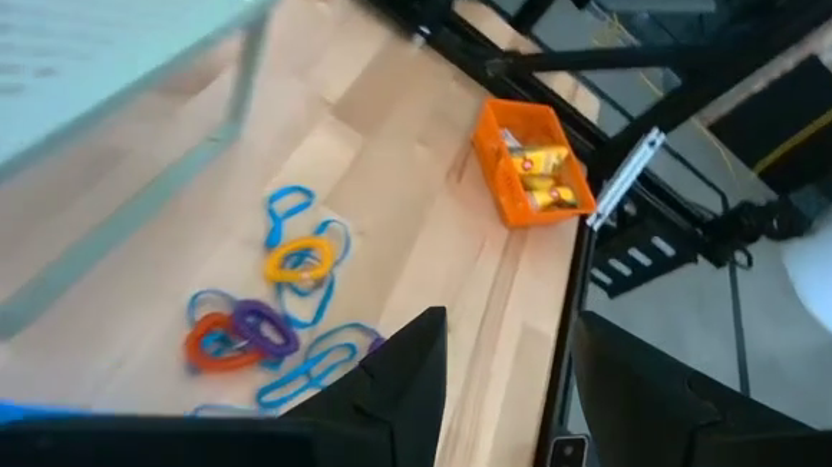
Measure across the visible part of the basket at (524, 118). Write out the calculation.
Physical size ~ 16.6 cm
Opposite edges: (504, 101), (553, 222)
Size in the image = sqrt((553 - 504)**2 + (222 - 101)**2) = 131 px
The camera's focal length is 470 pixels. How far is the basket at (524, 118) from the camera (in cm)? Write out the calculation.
Depth = focal length * physical size / size in the image = 470 * 16.6 / 131 = 59.6 cm
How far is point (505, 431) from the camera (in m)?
0.449
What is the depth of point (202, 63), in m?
0.413
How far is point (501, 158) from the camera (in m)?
0.554
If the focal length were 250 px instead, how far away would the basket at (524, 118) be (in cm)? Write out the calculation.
Depth = focal length * physical size / size in the image = 250 * 16.6 / 131 = 31.7 cm
